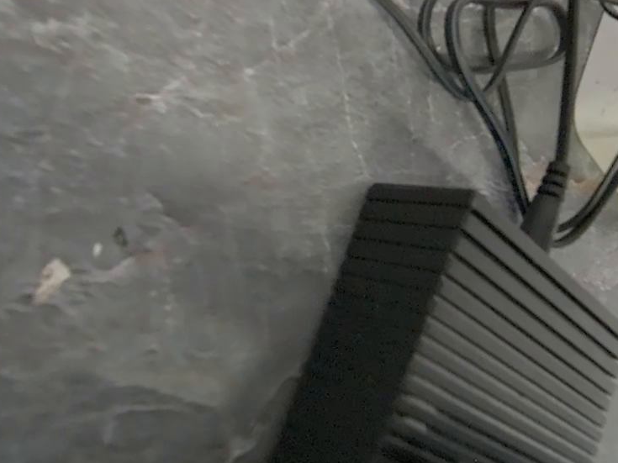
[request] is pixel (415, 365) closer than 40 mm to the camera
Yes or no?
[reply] No.
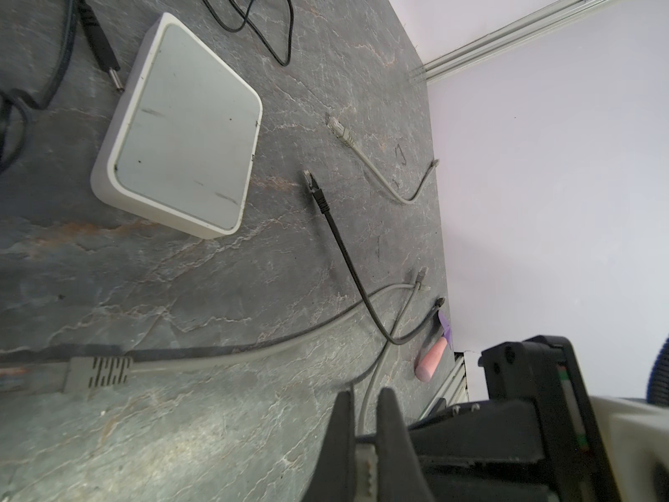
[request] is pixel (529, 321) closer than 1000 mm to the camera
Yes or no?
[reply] Yes.
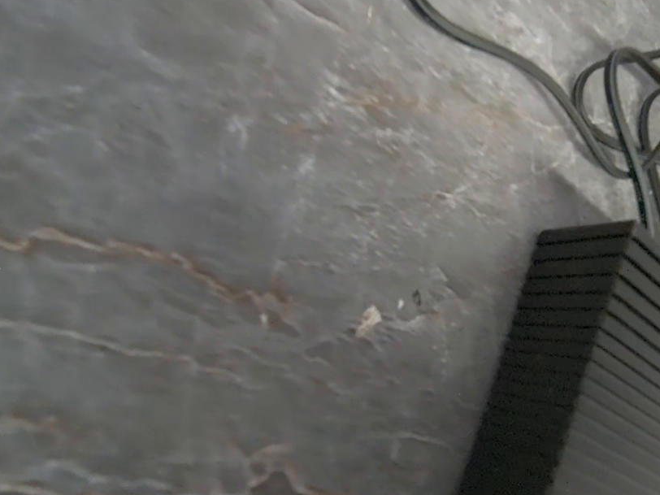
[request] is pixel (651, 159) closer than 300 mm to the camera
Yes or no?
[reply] Yes.
